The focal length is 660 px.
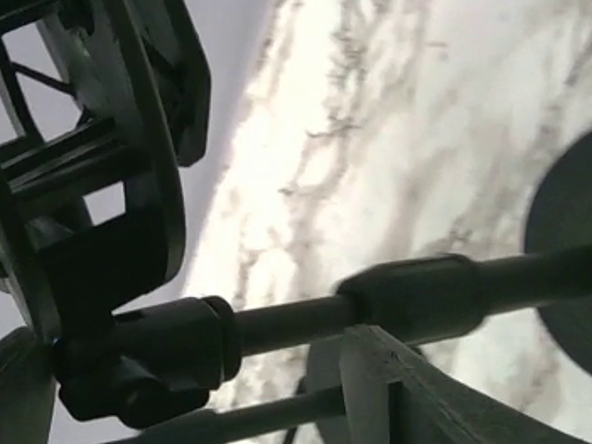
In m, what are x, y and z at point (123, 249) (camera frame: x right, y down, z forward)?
(-0.033, 0.005, 0.126)

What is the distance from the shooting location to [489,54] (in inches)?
12.73

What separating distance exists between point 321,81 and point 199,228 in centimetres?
21.8

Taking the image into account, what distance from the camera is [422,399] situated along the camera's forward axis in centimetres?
9.8

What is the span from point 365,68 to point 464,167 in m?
0.096

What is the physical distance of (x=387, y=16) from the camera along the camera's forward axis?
380 millimetres

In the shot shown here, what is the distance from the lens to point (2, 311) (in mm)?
557

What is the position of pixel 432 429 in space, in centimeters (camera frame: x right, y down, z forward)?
(1.8, 2.7, 8.8)

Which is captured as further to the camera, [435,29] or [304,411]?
[304,411]

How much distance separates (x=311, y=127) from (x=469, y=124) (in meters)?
0.135

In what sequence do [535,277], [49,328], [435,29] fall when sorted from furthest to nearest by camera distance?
1. [435,29]
2. [535,277]
3. [49,328]

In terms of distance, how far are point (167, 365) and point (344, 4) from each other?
0.318 m

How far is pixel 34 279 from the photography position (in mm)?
112

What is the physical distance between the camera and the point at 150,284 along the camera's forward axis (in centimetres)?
13.3

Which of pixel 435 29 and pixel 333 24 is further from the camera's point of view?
pixel 333 24

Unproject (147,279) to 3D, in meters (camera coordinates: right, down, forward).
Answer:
(-0.030, 0.012, 0.132)

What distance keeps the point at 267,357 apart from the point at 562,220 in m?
0.289

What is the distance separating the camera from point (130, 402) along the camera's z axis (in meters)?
0.125

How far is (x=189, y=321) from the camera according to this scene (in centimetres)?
14.5

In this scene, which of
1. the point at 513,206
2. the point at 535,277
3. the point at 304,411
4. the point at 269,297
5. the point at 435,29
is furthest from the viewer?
the point at 269,297

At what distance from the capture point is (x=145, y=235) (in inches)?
4.97

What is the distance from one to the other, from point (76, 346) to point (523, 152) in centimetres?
23.9

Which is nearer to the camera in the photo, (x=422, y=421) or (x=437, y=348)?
(x=422, y=421)
